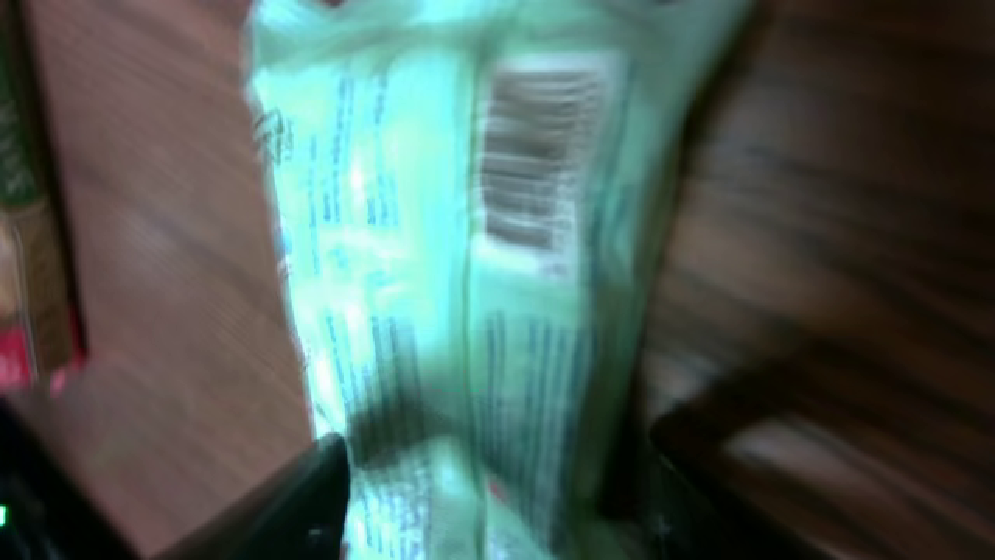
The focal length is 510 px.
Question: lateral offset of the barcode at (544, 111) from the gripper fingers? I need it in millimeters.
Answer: right 8

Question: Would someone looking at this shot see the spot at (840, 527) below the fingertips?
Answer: yes

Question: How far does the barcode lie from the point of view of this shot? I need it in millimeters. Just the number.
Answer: 73

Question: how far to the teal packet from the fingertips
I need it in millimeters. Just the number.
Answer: 62

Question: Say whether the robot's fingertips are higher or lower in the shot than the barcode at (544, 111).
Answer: lower

